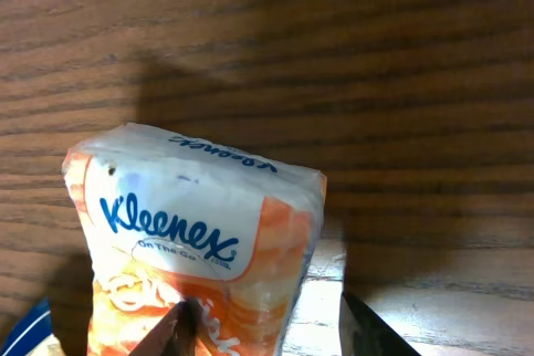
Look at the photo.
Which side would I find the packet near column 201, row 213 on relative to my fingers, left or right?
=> left
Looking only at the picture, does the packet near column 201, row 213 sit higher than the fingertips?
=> yes
